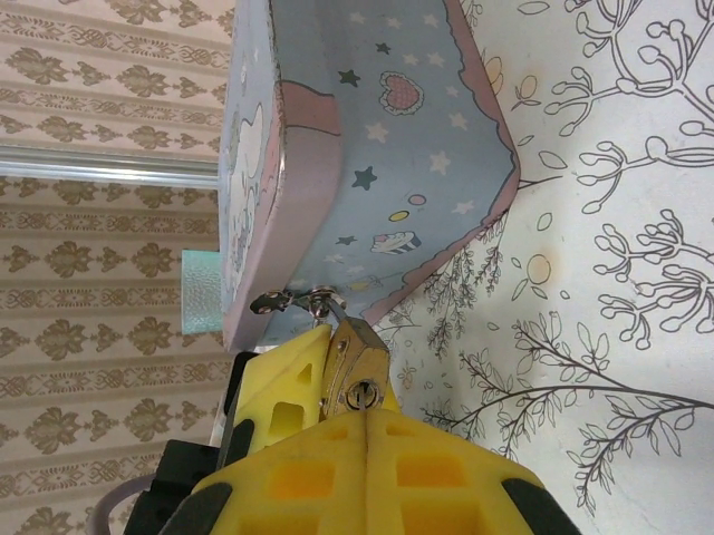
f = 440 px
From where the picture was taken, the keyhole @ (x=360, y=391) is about 0.117 metres away.
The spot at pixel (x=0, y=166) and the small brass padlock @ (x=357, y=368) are 0.905 metres apart.
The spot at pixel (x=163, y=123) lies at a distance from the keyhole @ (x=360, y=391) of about 0.773 metres.
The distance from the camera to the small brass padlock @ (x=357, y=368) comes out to 0.116 metres.
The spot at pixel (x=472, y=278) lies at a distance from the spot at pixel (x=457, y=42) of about 0.081 metres.
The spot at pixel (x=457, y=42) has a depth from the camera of 0.148 metres.
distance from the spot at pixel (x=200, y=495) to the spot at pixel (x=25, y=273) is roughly 0.858 metres
